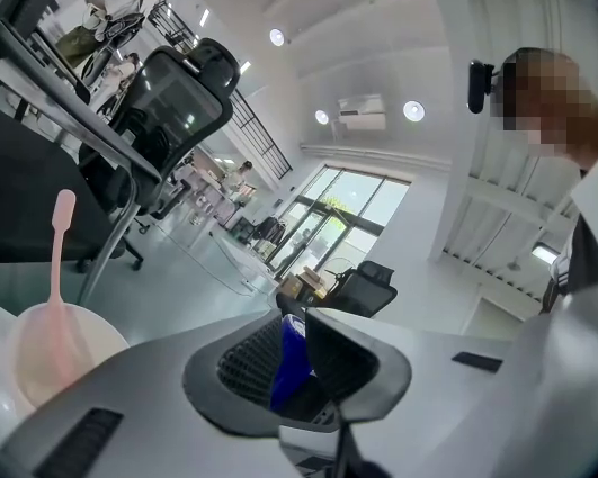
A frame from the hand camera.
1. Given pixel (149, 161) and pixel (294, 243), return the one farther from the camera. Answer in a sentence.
My answer is pixel (294, 243).
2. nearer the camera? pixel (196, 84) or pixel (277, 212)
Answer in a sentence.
Pixel (196, 84) is closest.
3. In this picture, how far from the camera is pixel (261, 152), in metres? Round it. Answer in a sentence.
Pixel (261, 152) sits about 5.5 m away.
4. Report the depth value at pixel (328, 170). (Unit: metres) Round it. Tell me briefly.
Looks like 6.1 m.
